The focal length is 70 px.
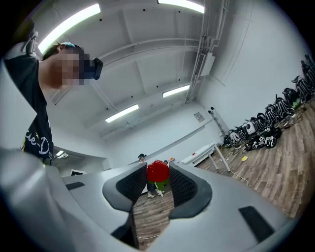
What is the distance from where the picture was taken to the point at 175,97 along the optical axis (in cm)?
374.5

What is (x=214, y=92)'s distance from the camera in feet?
9.523

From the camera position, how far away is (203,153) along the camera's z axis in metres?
1.323

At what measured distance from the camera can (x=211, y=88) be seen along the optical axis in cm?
294.7

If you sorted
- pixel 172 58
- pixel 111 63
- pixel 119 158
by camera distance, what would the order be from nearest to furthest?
pixel 111 63
pixel 172 58
pixel 119 158

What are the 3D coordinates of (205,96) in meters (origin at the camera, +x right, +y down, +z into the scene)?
(2.599, -1.621, 3.563)

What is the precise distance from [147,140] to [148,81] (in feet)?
8.220

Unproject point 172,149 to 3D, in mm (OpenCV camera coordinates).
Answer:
(659, 1087, 3257)

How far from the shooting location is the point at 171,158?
302.1 centimetres

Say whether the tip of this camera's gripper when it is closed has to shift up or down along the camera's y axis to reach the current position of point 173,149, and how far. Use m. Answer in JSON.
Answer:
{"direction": "down", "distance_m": 1.035}

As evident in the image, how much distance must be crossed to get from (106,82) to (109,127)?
2.109 meters

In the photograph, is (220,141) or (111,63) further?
(220,141)

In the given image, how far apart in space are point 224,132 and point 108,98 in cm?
548.2

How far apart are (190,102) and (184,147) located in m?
2.693

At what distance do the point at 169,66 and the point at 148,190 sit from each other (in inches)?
174.06

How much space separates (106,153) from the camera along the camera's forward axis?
9.834 feet

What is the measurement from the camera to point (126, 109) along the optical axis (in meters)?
2.291

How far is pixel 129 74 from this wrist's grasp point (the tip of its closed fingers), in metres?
2.650

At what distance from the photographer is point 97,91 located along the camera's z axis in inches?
69.15

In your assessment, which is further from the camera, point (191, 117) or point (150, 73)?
point (191, 117)

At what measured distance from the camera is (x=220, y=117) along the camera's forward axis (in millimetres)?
3145

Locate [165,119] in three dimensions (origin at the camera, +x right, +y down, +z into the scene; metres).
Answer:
(0.394, -0.316, 3.810)

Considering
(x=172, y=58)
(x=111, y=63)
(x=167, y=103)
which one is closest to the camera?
(x=111, y=63)

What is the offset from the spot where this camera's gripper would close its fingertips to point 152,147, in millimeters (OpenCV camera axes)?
(-225, 934, 3151)

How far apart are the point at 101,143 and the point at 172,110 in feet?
13.175

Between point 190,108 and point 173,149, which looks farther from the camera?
point 190,108

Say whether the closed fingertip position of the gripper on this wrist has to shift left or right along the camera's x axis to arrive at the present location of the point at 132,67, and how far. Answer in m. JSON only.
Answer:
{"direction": "left", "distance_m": 0.757}
